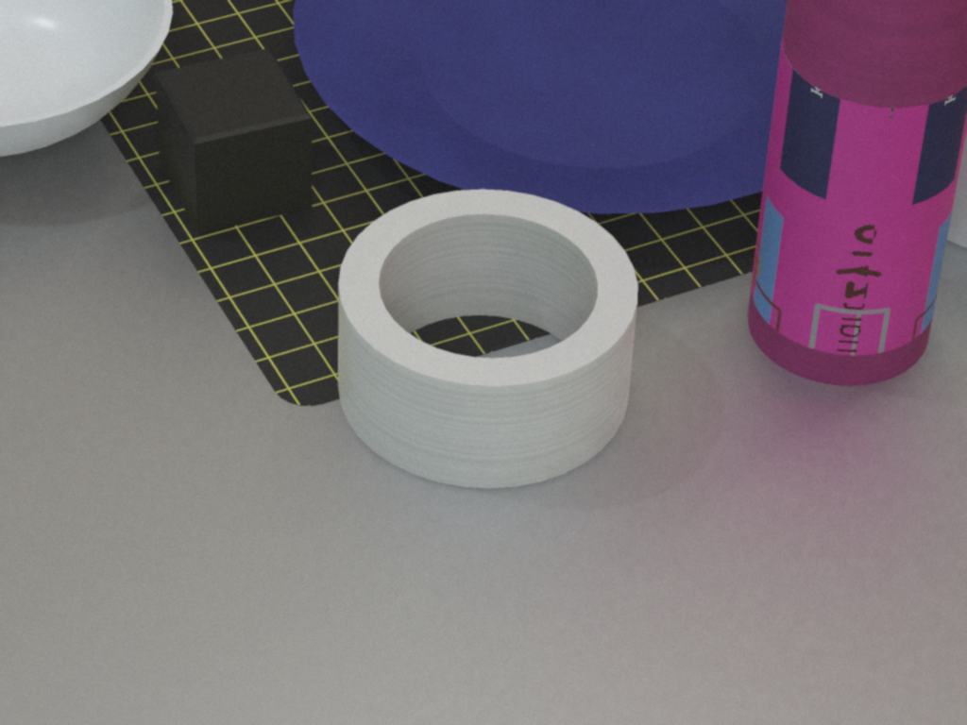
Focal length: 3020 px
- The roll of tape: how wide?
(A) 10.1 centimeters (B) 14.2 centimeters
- A
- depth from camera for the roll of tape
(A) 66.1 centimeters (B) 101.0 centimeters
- B
